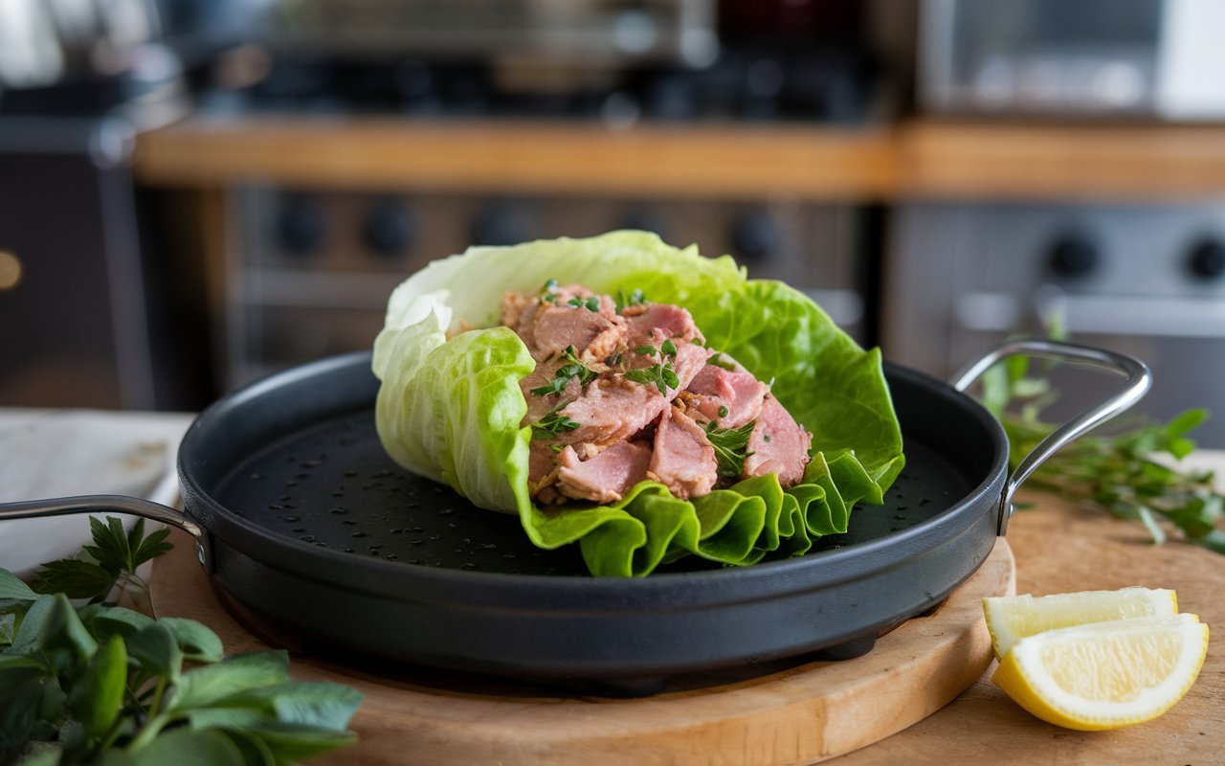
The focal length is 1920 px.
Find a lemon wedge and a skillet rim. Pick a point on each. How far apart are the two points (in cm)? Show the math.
Lemon wedge: pixel (1106, 670), depth ≈ 56.6 cm
Skillet rim: pixel (564, 590), depth ≈ 53.2 cm
Gap across the image ≈ 16.1 cm
Depth gap = 56.6 − 53.2 = 3.4 cm
Distance = √(gap across the image² + depth gap²) = √(16.1² + 3.4²) = 16.5 cm
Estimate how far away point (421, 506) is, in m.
0.647
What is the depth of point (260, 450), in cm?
70.3
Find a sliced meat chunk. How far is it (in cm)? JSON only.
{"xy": [612, 412], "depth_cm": 60.3}
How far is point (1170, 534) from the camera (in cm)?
70.6
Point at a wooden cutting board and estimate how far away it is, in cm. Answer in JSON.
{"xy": [642, 723], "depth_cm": 54.6}
